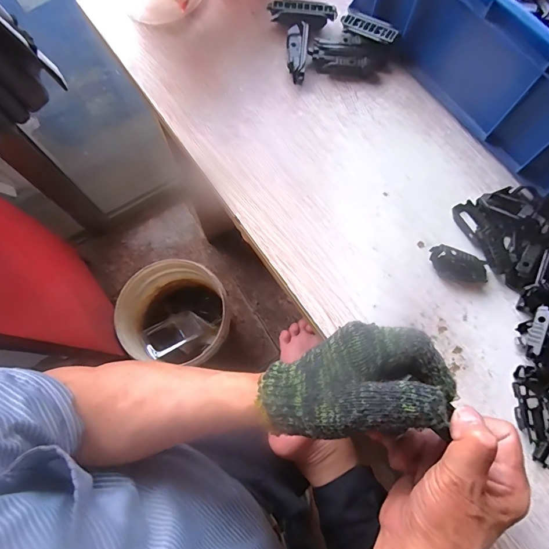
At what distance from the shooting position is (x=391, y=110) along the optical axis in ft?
1.382

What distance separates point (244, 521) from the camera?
1.148 feet

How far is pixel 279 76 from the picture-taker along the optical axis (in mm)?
433

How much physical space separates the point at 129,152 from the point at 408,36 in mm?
1080

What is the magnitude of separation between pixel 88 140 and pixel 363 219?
1.137 metres

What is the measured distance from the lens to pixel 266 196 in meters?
0.393

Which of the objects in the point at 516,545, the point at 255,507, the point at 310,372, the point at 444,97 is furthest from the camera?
the point at 444,97

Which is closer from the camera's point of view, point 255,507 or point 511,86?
point 511,86

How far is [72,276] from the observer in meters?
1.034

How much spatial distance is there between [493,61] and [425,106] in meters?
0.084

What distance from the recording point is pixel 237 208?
0.385 m

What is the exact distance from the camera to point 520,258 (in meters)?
0.354

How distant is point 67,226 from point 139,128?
0.391m

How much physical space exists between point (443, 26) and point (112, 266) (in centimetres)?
105.6

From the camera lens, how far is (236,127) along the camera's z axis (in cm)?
41.5

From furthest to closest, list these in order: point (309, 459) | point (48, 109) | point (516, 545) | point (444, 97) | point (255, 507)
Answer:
point (48, 109)
point (309, 459)
point (444, 97)
point (255, 507)
point (516, 545)

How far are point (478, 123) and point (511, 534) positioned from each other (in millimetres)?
390

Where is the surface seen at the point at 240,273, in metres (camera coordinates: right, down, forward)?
(-0.106, -0.003, 1.151)

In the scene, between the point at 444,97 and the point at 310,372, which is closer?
the point at 310,372

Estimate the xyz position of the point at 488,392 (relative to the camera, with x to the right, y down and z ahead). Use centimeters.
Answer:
(19.7, 10.8, 34.1)

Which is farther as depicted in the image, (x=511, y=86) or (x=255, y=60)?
(x=255, y=60)

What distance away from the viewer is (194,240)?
3.867 ft

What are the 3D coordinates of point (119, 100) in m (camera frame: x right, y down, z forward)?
(-0.445, -0.499, 1.063)
